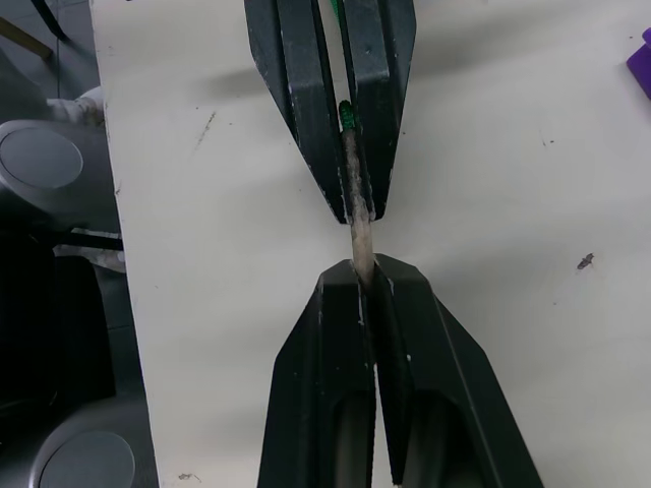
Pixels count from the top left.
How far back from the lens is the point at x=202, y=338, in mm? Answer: Approx. 142 mm
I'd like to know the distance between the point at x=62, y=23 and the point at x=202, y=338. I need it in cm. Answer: Approx. 138.3 cm
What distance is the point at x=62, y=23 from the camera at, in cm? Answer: Approx. 112.9 cm
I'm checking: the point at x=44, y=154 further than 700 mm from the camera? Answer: No
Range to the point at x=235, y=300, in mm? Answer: Approx. 144 mm
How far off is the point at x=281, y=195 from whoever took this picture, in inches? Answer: Approx. 6.0 in
